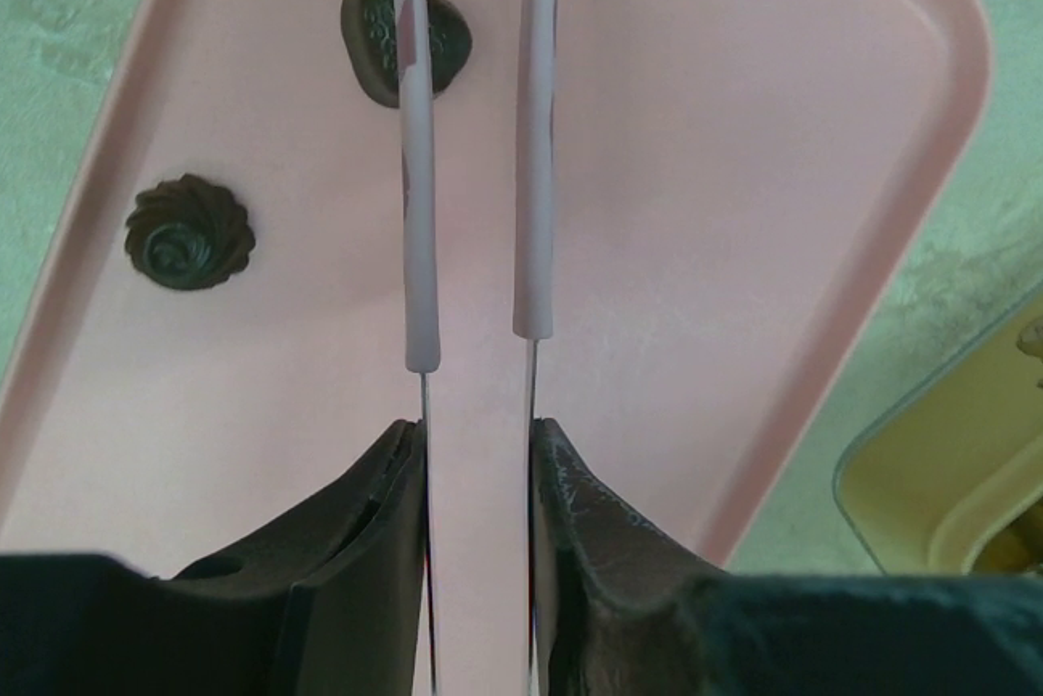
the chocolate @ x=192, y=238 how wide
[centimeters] 3 cm
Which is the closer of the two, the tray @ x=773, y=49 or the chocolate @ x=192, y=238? The chocolate
